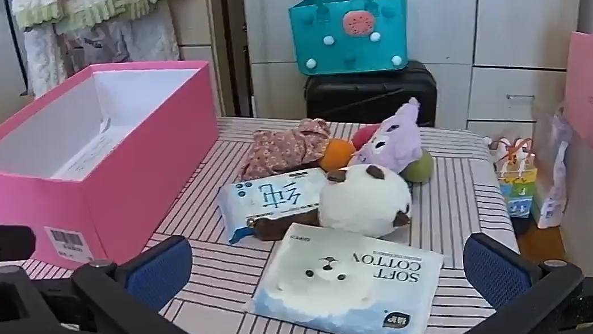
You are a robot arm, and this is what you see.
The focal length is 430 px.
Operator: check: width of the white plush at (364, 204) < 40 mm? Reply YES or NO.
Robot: NO
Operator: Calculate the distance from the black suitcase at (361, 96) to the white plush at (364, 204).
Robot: 769 mm
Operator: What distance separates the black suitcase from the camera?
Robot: 1109 mm
